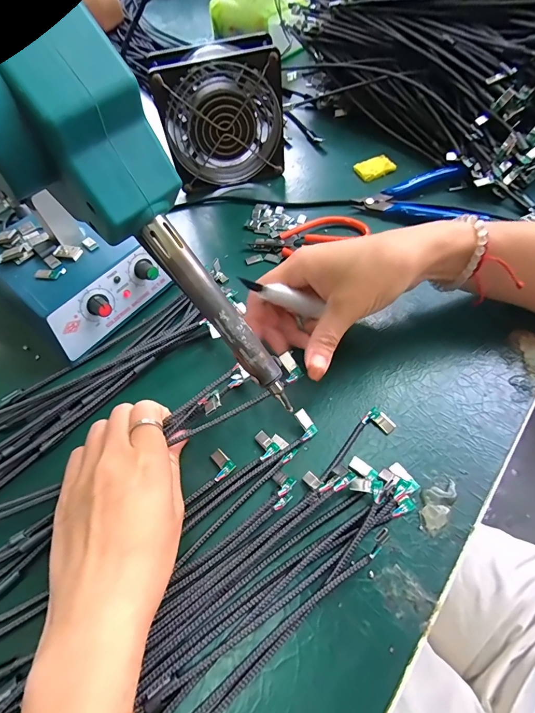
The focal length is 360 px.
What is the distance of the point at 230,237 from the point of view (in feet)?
1.182

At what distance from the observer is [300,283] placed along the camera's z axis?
0.778ft

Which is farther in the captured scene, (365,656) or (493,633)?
(493,633)

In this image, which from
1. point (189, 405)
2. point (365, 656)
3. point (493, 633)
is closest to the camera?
point (365, 656)

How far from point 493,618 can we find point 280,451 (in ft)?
1.075

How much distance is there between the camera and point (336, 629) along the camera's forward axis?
193mm

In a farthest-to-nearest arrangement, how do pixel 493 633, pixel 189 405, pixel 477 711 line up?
pixel 493 633, pixel 477 711, pixel 189 405

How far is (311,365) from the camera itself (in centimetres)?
22.8

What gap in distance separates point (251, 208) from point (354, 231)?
0.374ft

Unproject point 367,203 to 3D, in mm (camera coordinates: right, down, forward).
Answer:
(101, -156, 357)

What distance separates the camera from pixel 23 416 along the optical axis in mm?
268

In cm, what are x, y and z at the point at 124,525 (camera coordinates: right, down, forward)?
(-7.0, 8.3, 17.7)

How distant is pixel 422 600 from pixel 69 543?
18.7cm

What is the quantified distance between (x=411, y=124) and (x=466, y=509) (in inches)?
15.69

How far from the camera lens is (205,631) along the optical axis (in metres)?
0.195

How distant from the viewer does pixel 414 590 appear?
0.655 ft

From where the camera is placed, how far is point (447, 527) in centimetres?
21.3

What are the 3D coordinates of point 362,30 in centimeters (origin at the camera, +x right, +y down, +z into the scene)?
(11.1, -38.1, 40.6)

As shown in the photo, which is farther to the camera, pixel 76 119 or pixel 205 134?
pixel 205 134

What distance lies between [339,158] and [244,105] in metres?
0.137

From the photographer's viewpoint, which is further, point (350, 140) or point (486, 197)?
point (350, 140)

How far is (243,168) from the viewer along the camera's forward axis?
15.25 inches

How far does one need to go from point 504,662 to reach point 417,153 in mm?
529
